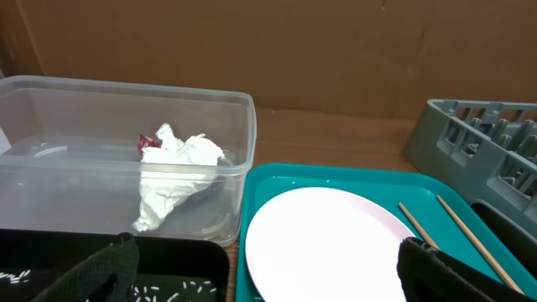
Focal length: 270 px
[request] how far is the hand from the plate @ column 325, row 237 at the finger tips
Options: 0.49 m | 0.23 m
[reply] 0.23 m
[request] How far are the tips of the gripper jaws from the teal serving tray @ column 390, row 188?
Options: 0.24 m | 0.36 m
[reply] 0.36 m
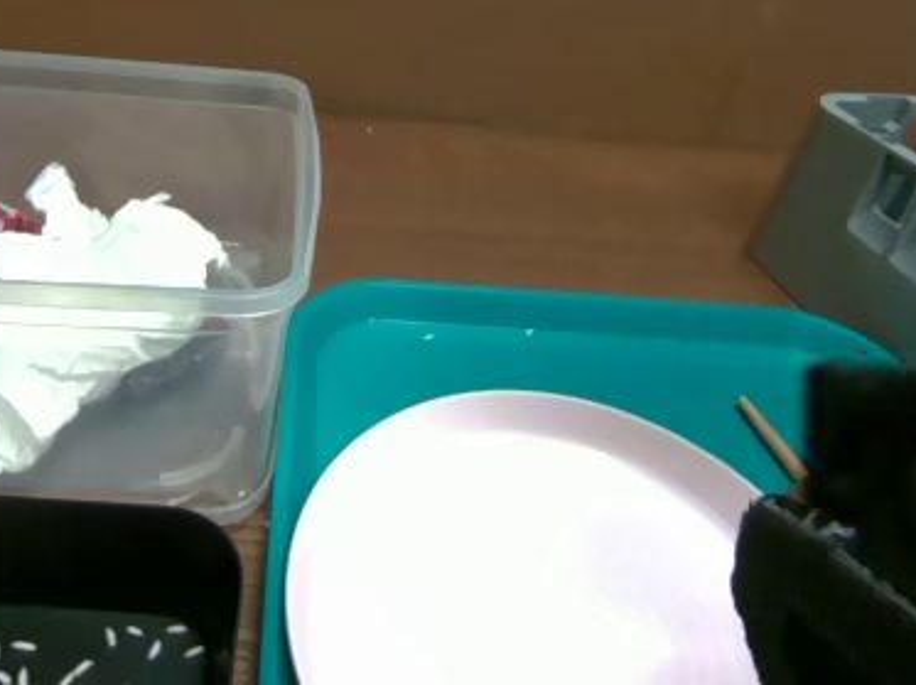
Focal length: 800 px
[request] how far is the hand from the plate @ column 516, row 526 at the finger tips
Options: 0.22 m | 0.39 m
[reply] 0.22 m
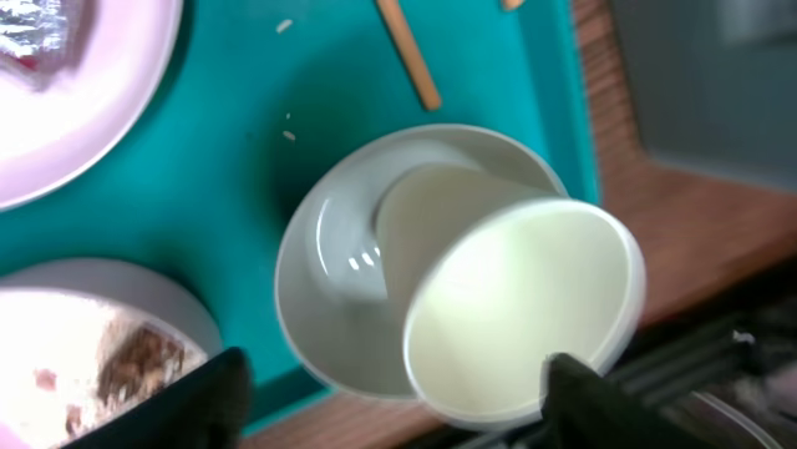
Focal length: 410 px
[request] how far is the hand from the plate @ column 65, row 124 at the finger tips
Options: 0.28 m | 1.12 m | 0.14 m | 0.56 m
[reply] 0.14 m
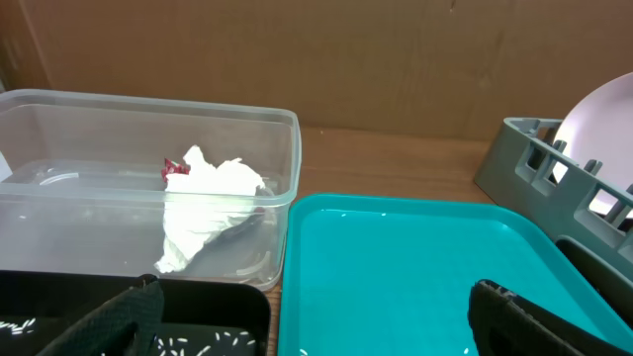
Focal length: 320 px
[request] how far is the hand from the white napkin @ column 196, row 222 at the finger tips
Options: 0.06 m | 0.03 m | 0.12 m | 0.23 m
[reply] 0.23 m
